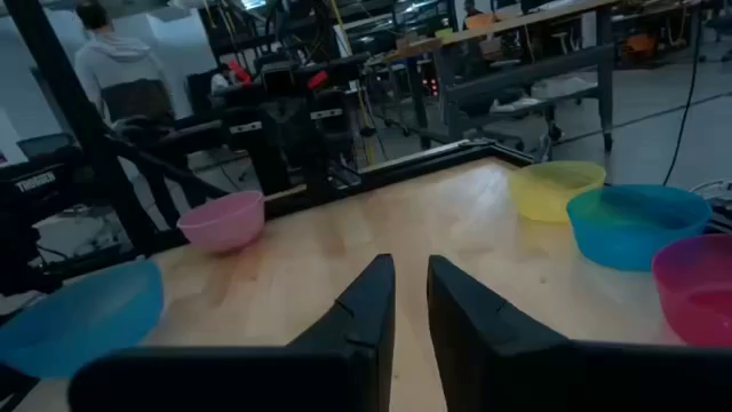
Question: How far does the spot at <426, 245> lie from the point of view of this shot (m)?
Answer: 0.50 meters

Question: Tell me which of the spot at <582, 153> and the spot at <683, 57> is more distant from the lens.
Answer: The spot at <683, 57>

Question: camera to the spot at <498, 24> distance pls
Use m.
Answer: 2.27 meters

Question: Is the spot at <117, 226> more than 2 meters from where the picture was taken?
Answer: No

Question: What's the depth of the spot at <492, 21> in this frame (m)?
Answer: 2.44 meters

